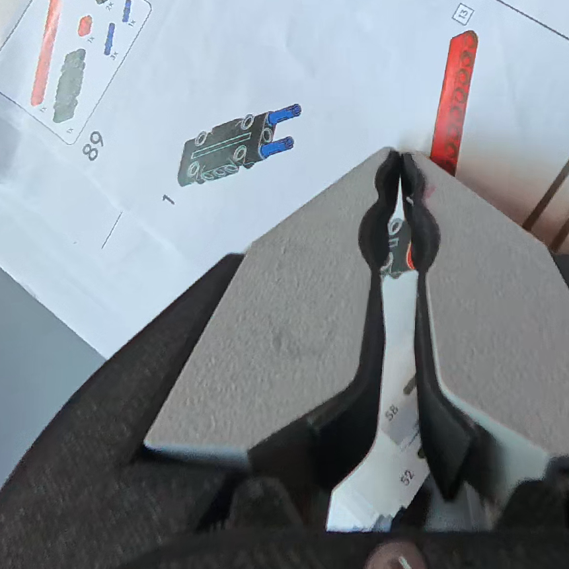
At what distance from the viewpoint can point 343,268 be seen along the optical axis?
93mm

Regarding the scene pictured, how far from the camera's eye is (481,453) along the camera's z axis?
69 mm

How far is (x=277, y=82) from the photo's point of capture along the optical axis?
0.16 meters

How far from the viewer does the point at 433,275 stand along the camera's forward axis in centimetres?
8.8

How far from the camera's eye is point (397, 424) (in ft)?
0.47
